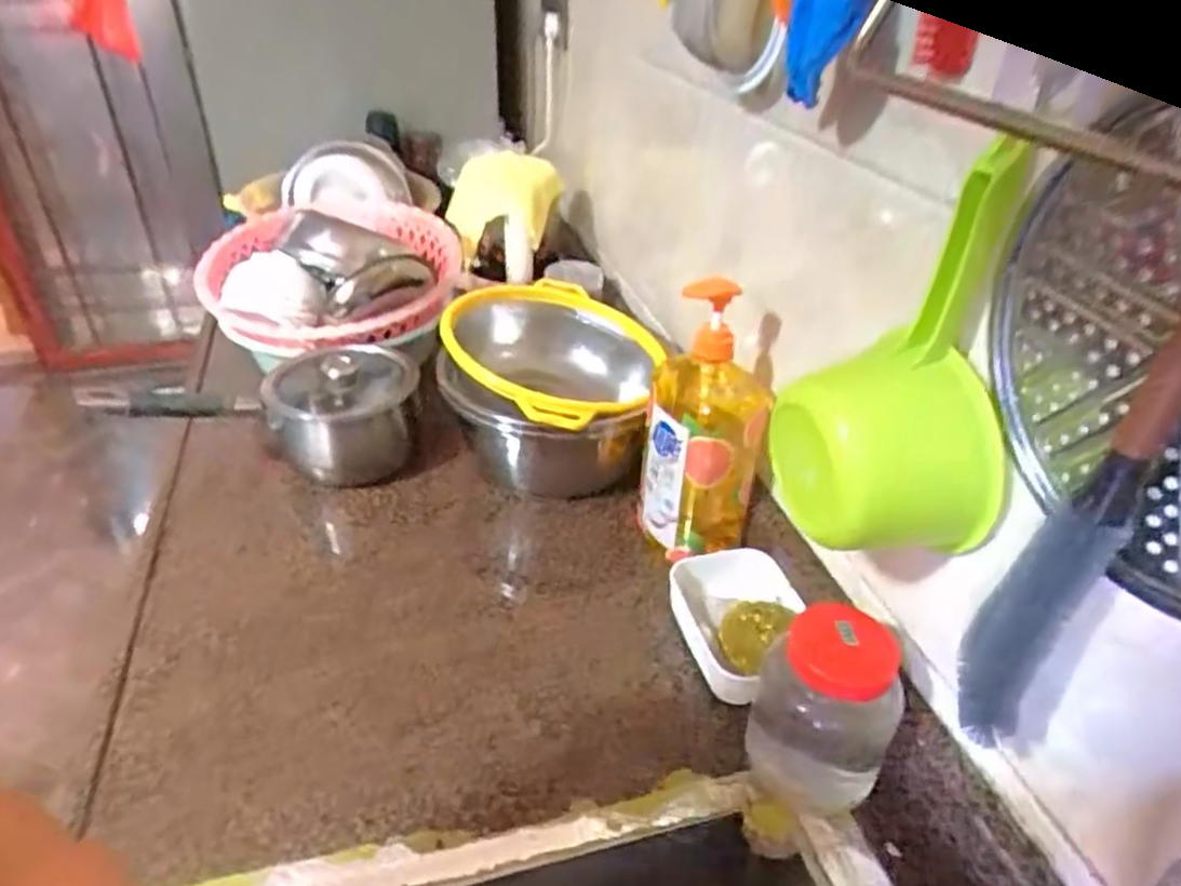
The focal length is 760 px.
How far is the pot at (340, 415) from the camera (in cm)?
89.4
